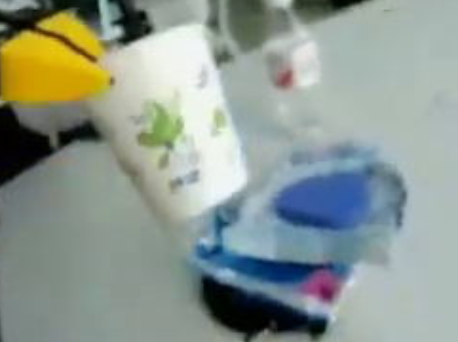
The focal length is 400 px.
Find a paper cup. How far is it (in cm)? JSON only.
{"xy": [160, 116], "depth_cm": 16.9}
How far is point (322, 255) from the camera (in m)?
0.235
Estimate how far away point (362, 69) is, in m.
0.583
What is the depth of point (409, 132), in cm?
41.4
